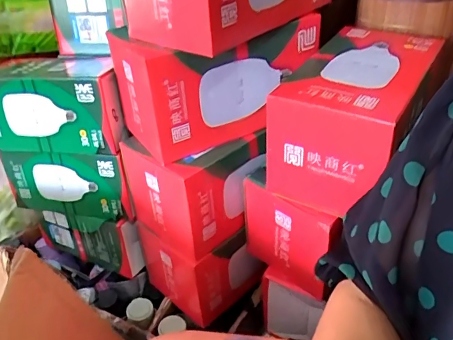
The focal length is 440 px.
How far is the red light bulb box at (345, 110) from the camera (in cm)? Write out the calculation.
Edge pixels: (397, 32), (287, 198)
Real size: about 24.0 cm
Size in pixels = sqrt((397 - 287)^2 + (198 - 32)^2) = 199 px
Depth = focal length * real size / size in pixels = 440 * 24.0 / 199 = 53.1 cm
